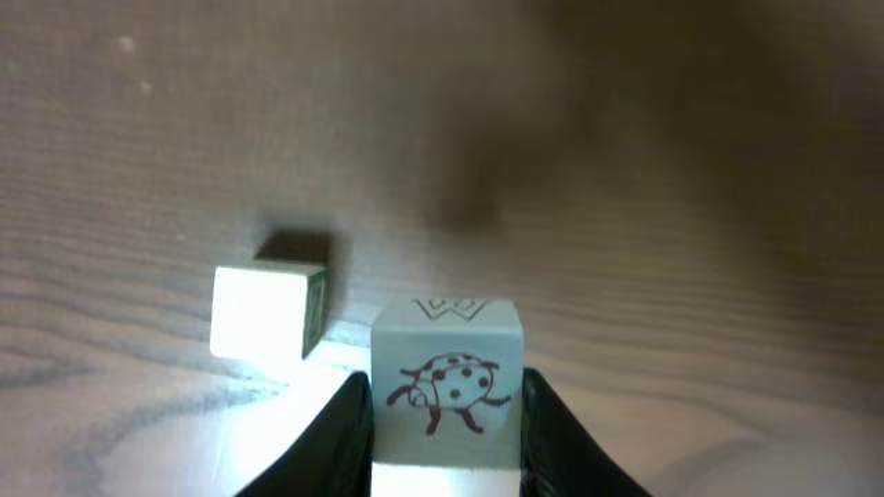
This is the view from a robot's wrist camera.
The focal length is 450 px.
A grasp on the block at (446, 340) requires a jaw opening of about 1.2 inches.
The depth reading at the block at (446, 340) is 3.5 inches.
